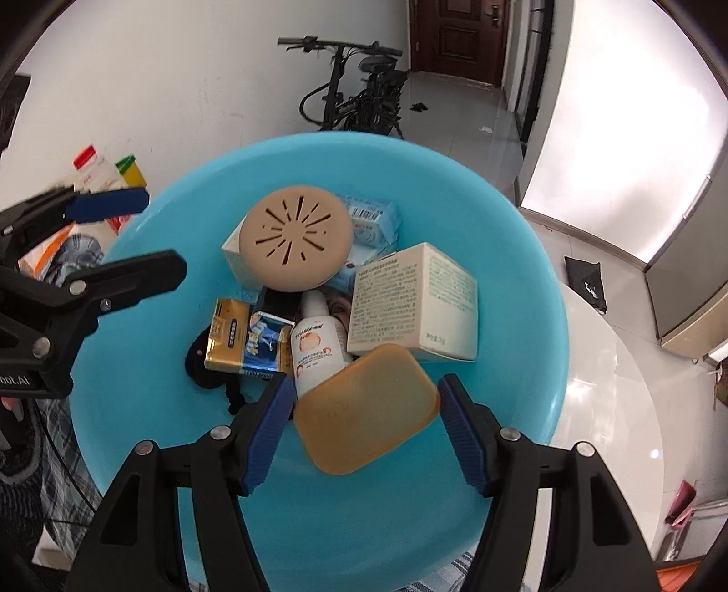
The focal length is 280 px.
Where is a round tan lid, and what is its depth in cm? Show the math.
Pixel: (295, 237)
Opposite edges: (241, 260), (351, 218)
Apparent size = sqrt((351 - 241)^2 + (260 - 218)^2) = 118 px
Actual size ≈ 8.1 cm
Depth = focal length * actual size / apparent size = 280 * 8.1 / 118 = 19.2 cm
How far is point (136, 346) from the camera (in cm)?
15.9
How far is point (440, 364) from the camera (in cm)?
18.1
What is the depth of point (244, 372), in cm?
18.0
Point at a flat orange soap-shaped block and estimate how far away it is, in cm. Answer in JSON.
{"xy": [366, 409], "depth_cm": 10.9}
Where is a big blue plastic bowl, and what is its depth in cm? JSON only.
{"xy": [523, 255], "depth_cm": 13.6}
